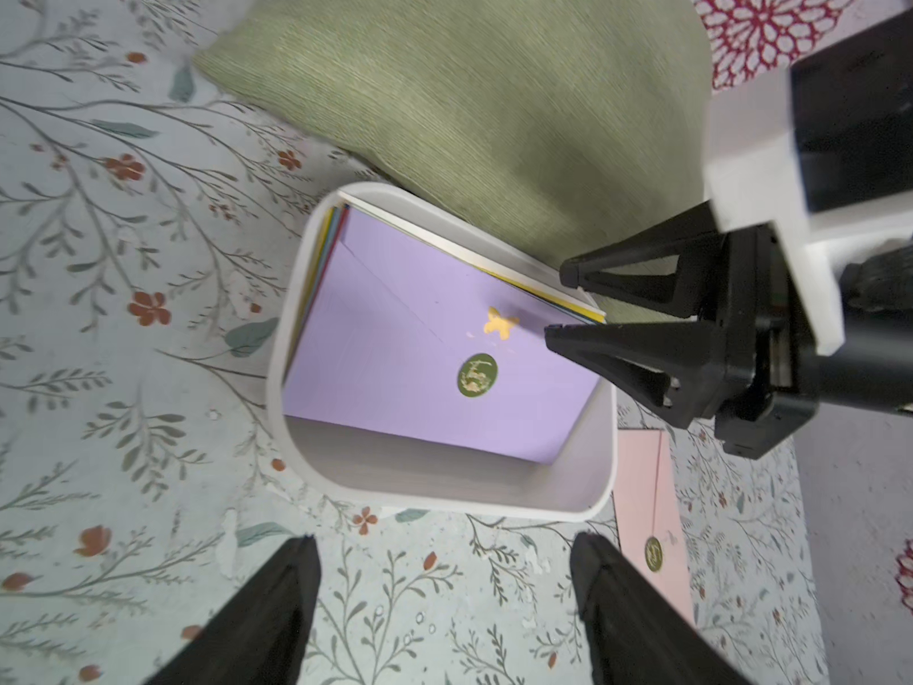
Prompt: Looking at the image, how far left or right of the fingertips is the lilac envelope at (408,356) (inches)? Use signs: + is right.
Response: -1.0

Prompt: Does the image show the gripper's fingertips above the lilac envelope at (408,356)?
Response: no

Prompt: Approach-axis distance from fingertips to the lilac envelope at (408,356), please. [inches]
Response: 4.6

